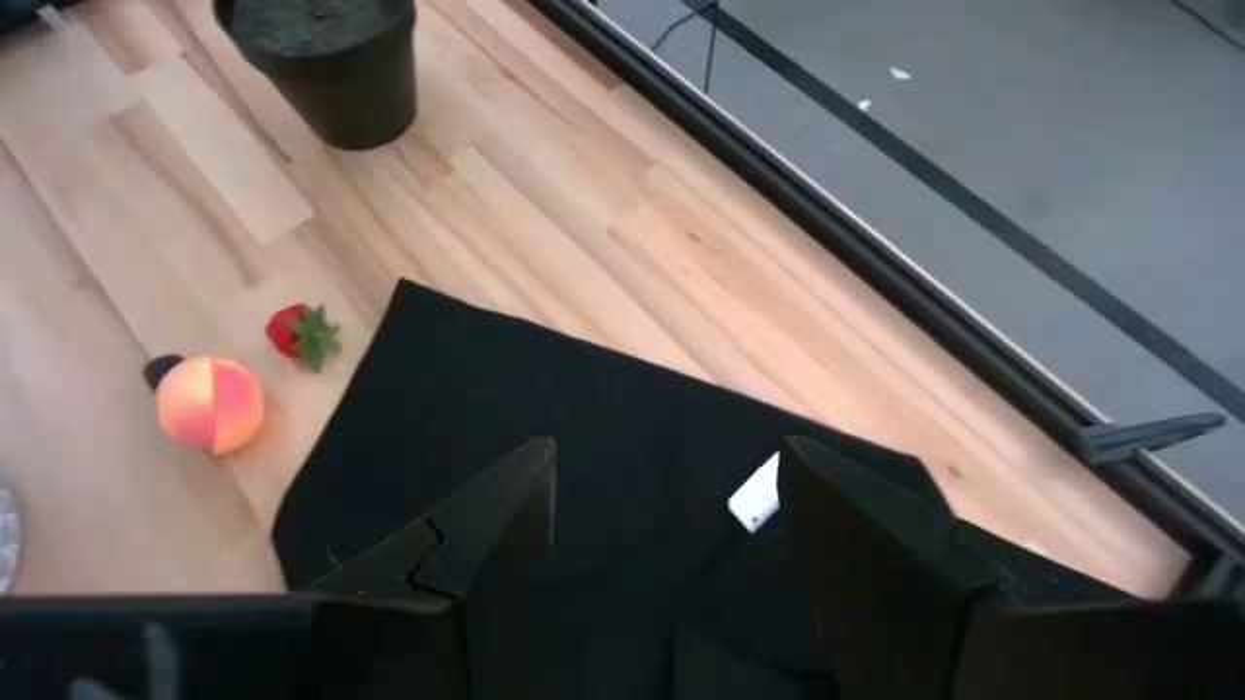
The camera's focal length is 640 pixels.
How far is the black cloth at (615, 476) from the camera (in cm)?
36.4
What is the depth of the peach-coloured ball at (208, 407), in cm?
34.5
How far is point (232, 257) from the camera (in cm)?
42.3
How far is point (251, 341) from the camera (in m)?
0.397
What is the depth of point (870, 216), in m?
1.533
